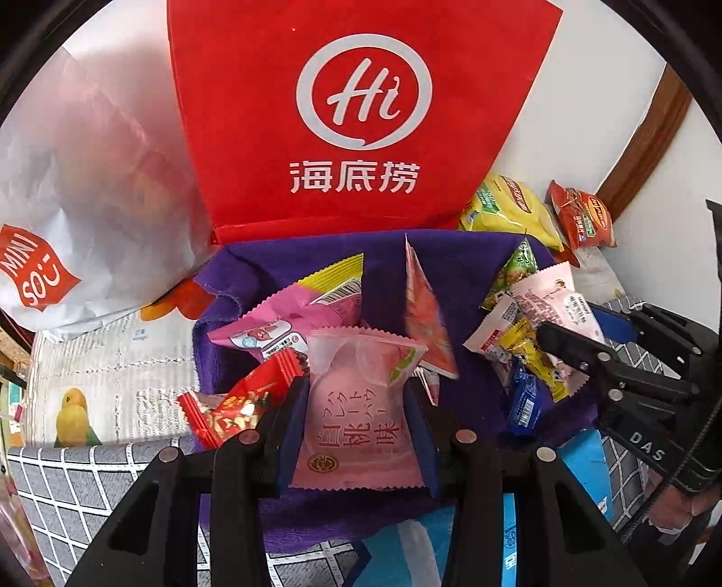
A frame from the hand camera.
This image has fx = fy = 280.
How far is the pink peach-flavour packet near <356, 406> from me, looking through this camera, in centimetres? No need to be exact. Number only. 10
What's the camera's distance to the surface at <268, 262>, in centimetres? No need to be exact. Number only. 22
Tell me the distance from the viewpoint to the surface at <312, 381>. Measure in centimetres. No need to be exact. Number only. 11
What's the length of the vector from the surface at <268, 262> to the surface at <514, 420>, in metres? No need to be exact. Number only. 0.23
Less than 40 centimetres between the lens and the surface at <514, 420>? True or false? true
